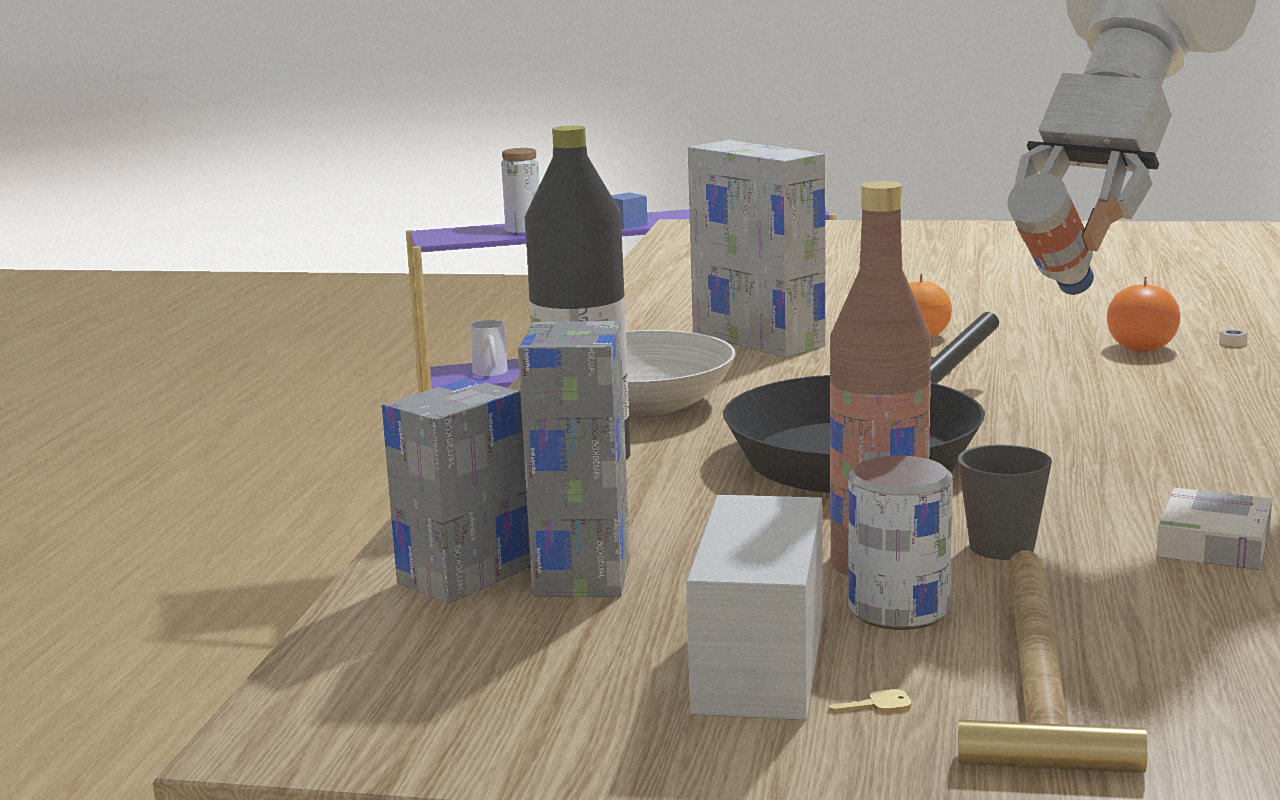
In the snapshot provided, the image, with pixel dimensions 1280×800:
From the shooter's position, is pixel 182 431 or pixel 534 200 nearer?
pixel 534 200

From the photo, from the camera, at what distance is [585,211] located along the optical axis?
1491 millimetres

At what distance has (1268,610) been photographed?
122.1 centimetres

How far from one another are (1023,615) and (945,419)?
1.462 feet

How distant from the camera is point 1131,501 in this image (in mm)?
1435

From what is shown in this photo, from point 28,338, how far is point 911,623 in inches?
197.47

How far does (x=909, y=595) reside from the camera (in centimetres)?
119.9

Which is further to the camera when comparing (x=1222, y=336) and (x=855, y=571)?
(x=1222, y=336)

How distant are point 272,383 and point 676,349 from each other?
3443 mm

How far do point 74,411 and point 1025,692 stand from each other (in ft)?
13.849

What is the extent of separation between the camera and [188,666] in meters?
3.241

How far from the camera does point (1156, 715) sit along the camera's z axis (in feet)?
3.538

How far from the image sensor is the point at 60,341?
561.7 cm

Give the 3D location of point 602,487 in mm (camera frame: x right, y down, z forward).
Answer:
(-28, 65, 1257)

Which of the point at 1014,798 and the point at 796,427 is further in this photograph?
the point at 796,427

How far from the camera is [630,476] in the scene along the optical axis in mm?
1539

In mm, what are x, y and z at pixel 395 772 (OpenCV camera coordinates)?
(-152, 231, 1044)
